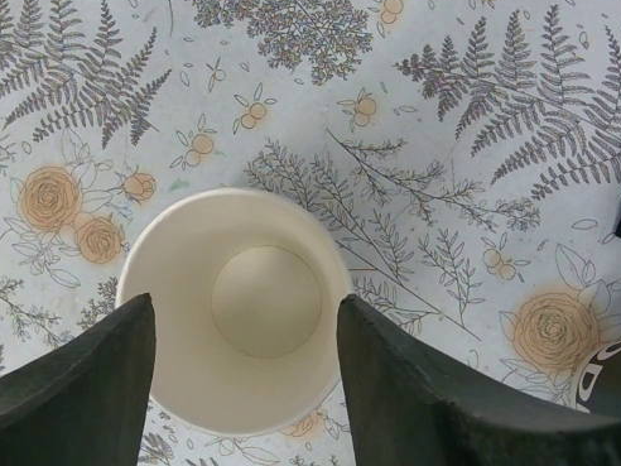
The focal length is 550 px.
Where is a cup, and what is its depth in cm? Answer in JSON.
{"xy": [236, 264], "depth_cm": 30.7}
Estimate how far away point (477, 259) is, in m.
0.29
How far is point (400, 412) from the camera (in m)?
0.09
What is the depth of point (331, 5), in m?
0.31
